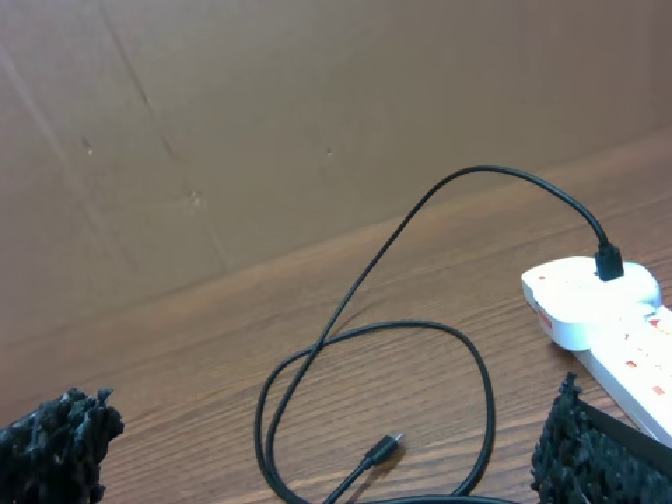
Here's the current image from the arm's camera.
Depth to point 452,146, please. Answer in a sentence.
In camera coordinates, point 452,146 has a depth of 59.9 centimeters.
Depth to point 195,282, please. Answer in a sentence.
In camera coordinates, point 195,282 has a depth of 66.3 centimeters.
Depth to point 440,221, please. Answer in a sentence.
In camera coordinates, point 440,221 has a depth of 57.5 centimeters.
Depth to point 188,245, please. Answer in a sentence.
In camera coordinates, point 188,245 has a depth of 64.1 centimeters.
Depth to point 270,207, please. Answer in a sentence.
In camera coordinates, point 270,207 has a depth of 62.4 centimeters.
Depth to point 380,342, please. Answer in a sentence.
In camera coordinates, point 380,342 has a depth of 40.8 centimeters.
